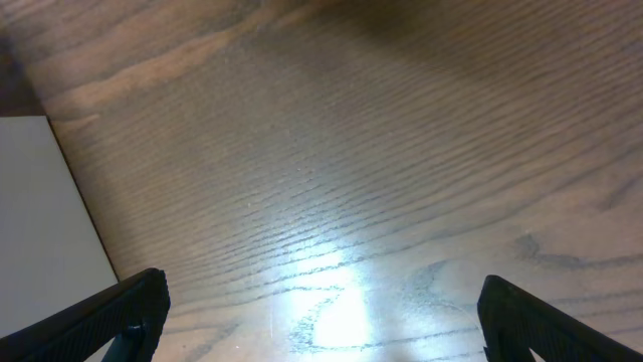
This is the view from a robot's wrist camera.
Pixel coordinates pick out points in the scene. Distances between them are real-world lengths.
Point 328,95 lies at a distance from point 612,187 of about 18.3 cm.
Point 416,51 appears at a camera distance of 19.4 cm.
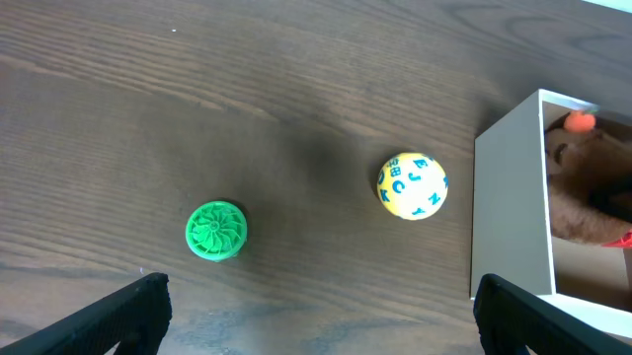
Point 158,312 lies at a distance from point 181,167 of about 25.1 cm.
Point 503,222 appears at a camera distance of 29.3 cm.
